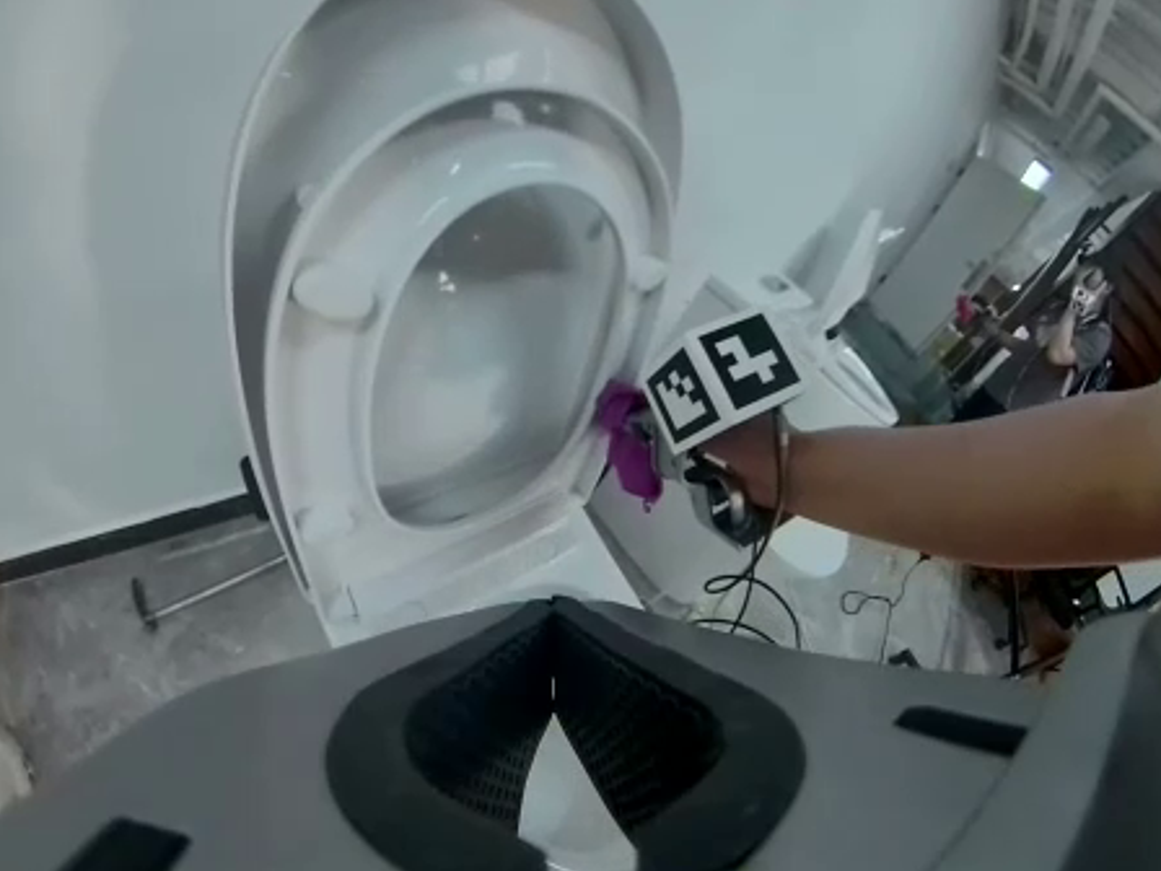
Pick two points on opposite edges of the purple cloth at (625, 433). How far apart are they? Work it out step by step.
Physical size ~ 12.0 cm
Opposite edges: (615, 381), (638, 495)
Apparent size = sqrt((638 - 615)**2 + (495 - 381)**2) = 116 px
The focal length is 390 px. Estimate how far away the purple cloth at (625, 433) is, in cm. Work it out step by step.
Distance from the camera = focal length * physical size / apparent size = 390 * 12.0 / 116 = 40.3 cm
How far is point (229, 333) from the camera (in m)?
0.18
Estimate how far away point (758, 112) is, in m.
0.75
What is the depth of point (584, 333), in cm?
44.8
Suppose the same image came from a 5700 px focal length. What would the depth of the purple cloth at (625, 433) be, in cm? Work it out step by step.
Distance from the camera = focal length * physical size / apparent size = 5700 * 12.0 / 116 = 589.7 cm
